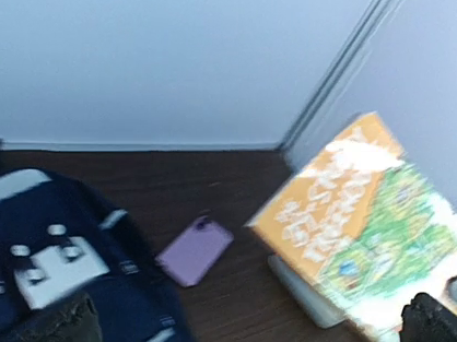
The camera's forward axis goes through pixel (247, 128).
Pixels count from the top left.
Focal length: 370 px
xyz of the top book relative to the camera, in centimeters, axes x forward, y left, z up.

(26.3, -8.4, -7.2)

